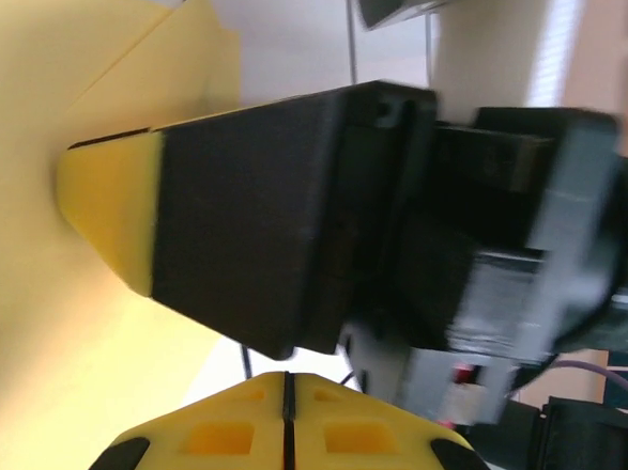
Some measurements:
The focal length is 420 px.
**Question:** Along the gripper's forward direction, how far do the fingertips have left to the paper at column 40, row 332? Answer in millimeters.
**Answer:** 17 millimeters

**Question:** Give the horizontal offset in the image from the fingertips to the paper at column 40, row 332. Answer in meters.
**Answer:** left 0.065 meters

